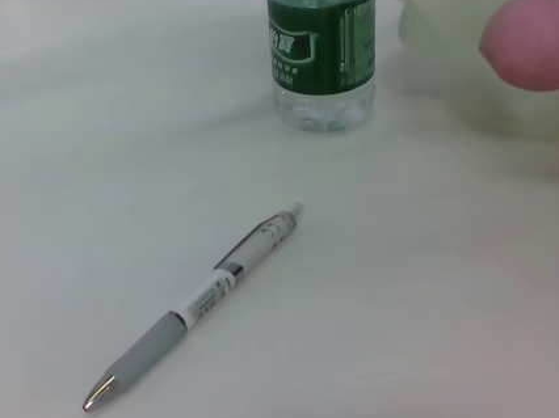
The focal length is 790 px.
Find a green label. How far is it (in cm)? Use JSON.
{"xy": [323, 45], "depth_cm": 42.7}
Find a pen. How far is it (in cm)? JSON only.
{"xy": [256, 247], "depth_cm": 38.9}
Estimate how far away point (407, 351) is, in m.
0.331
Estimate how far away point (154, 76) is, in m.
0.557
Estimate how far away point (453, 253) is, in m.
0.376
